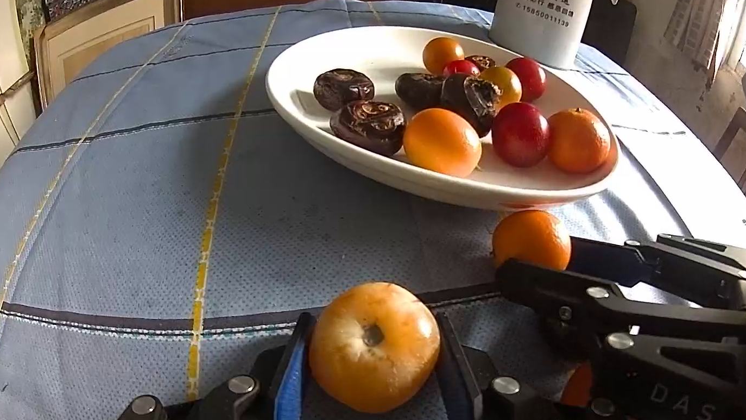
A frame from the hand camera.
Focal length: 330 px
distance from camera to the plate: 274mm
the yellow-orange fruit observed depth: 94mm
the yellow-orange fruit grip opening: 41mm
